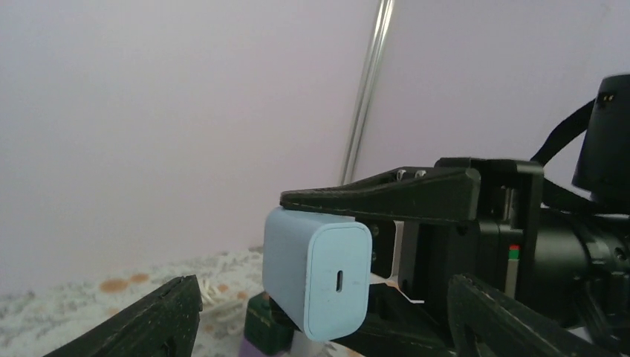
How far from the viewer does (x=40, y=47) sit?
398 millimetres

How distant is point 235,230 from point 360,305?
0.612 metres

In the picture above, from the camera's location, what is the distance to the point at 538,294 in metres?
0.133

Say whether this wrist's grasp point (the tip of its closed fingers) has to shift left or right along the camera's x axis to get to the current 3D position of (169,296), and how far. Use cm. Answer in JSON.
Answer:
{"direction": "left", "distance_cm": 3.8}

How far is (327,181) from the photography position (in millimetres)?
849

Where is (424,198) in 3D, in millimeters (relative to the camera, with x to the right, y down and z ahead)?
(42, 8, 124)

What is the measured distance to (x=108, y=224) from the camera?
518 mm

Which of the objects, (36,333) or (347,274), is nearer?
(347,274)

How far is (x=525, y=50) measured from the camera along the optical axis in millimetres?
585

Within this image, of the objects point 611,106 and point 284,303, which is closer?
point 284,303

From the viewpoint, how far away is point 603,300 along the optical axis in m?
0.137

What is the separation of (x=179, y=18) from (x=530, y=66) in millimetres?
608

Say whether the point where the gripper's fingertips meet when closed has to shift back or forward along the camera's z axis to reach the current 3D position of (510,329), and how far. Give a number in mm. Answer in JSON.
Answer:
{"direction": "back", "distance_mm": 31}

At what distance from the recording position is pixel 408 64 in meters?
0.753

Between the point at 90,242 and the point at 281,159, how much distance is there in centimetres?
38.2

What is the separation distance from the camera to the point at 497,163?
0.432 feet

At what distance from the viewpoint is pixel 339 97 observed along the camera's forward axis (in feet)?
2.552

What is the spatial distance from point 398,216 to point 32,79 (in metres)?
0.498

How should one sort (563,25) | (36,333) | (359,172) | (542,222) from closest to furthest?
(542,222), (36,333), (563,25), (359,172)

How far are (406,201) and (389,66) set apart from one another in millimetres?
733

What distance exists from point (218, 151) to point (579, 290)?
0.568 m

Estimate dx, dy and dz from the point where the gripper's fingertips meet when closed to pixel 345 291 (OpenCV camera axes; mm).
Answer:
(9, 7, 21)

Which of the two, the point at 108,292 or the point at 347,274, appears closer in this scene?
the point at 347,274

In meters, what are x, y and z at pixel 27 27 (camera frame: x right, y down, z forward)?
(-0.348, -0.181, 0.385)

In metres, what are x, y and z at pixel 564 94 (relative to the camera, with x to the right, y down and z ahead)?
(0.426, -0.141, 0.545)

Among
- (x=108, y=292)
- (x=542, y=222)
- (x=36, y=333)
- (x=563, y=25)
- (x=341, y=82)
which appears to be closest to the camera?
(x=542, y=222)

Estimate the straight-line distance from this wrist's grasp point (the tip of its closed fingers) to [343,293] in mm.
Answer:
23
